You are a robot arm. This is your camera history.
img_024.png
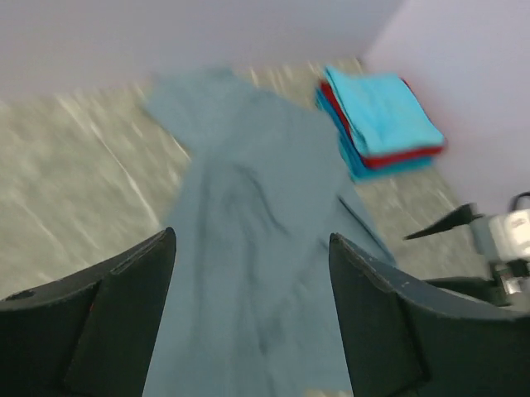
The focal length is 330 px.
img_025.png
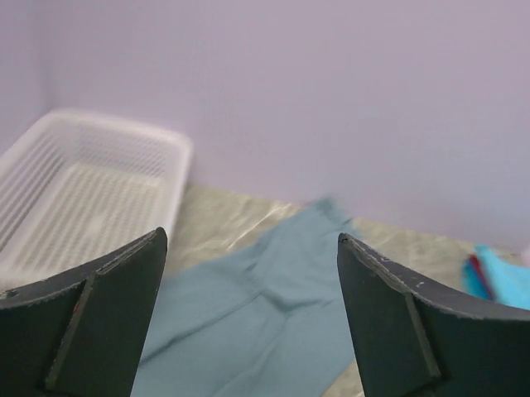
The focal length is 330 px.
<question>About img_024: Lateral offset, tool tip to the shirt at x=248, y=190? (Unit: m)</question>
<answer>0.023 m to the left</answer>
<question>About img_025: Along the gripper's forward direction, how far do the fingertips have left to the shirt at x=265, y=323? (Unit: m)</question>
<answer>0.099 m</answer>
